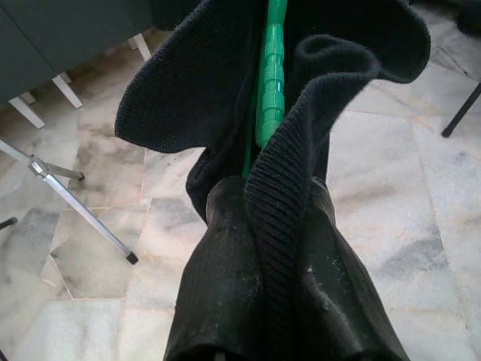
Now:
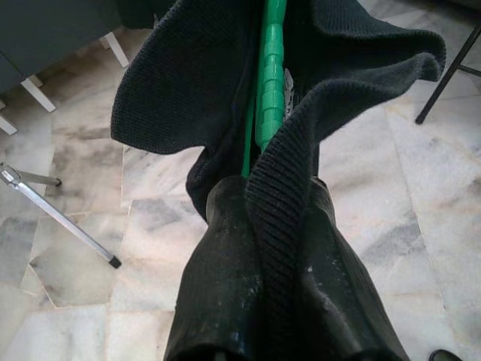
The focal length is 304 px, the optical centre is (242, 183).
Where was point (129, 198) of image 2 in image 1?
[149, 196]
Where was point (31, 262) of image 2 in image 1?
[51, 253]
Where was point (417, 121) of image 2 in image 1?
[444, 134]
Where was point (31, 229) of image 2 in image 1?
[54, 221]
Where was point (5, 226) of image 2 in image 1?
[29, 216]
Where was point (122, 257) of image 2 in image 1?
[140, 254]
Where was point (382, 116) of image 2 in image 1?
[407, 127]
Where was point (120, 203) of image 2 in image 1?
[140, 200]
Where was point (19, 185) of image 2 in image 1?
[46, 177]
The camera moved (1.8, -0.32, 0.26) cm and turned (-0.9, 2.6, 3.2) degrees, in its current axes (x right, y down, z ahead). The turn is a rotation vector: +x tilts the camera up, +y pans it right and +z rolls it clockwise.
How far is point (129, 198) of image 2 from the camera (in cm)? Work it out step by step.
Match in image 1: (149, 196)
Lens distortion: small
Corrected for the turn = (149, 196) rotated by (0.9, -2.6, -3.2) degrees = (135, 197)
Shift in x = 135 - 129 = 6 px, too small to triangulate
Estimated depth: about 102.9 cm
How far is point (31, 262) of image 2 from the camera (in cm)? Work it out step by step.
Match in image 1: (51, 253)
Lens distortion: small
Corrected for the turn = (51, 253) rotated by (0.9, -2.6, -3.2) degrees = (36, 261)
Shift in x = 36 - 31 = 5 px, too small to triangulate
Estimated depth: about 95.4 cm
